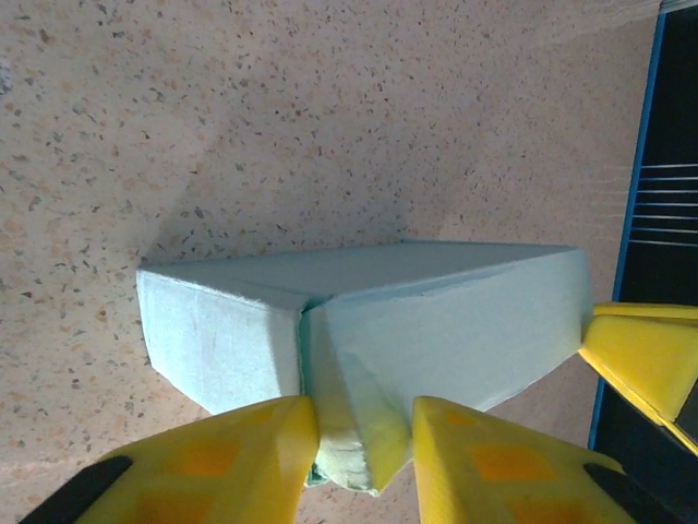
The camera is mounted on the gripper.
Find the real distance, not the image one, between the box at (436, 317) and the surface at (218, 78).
~0.131m
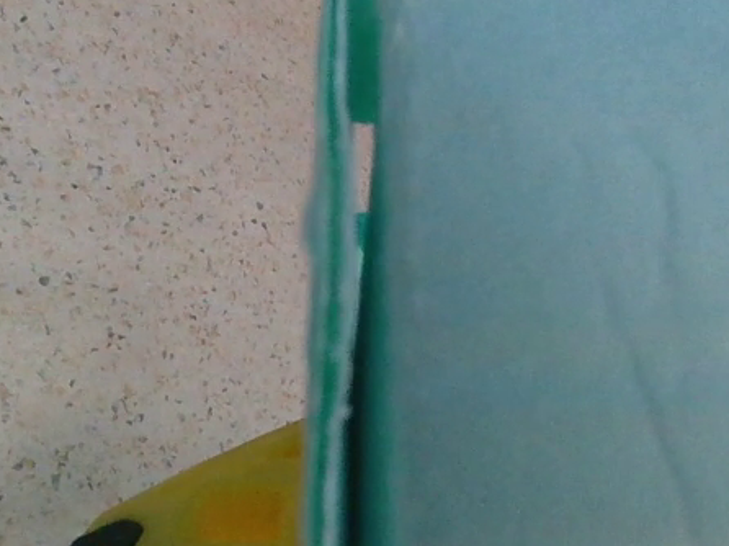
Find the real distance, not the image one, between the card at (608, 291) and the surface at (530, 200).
~0.011m
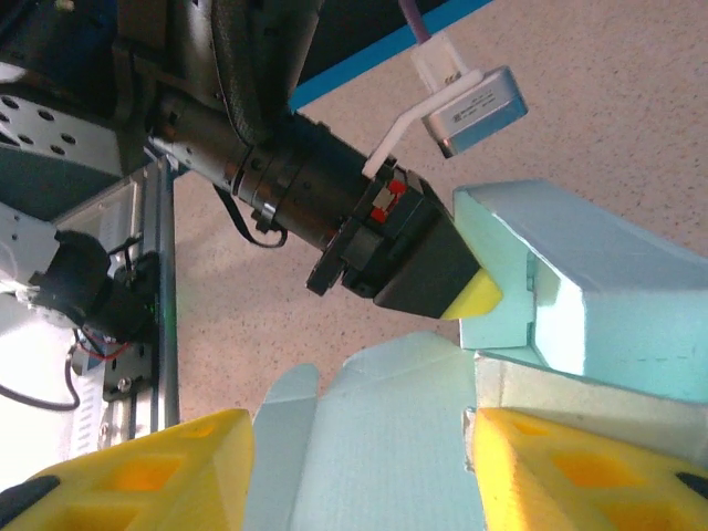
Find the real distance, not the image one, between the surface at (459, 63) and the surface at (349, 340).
~0.272m
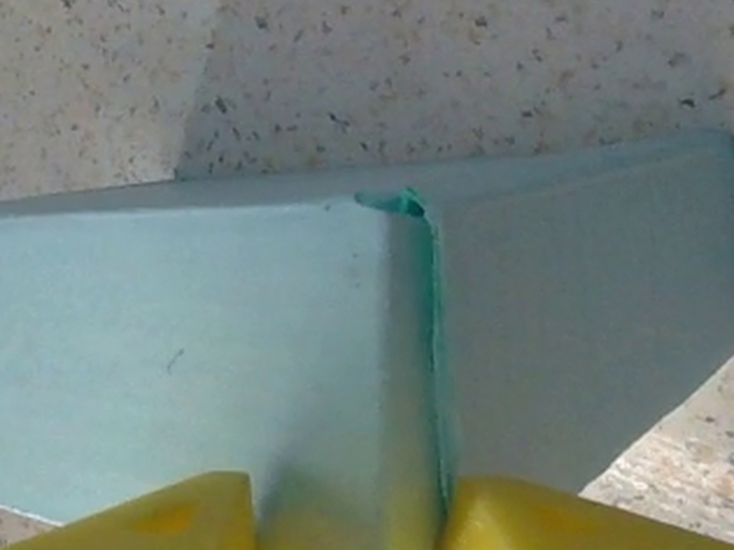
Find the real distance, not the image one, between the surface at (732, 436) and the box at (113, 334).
~0.123m
